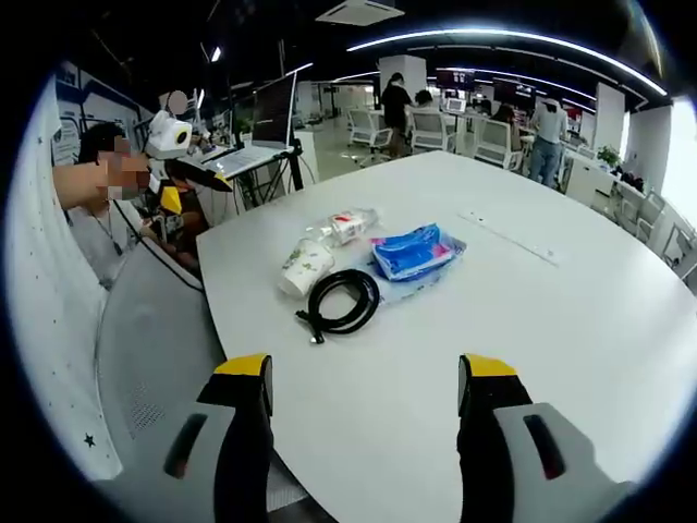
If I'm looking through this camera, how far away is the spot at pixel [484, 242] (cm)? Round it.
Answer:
45 cm.
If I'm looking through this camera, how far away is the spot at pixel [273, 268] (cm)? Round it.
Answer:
42 cm.
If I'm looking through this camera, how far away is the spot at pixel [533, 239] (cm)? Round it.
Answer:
44 cm.
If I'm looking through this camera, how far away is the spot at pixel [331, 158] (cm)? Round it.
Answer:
376 cm.
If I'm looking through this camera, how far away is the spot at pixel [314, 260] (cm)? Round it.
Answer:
35 cm.
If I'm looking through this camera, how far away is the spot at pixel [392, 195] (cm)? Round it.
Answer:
65 cm.
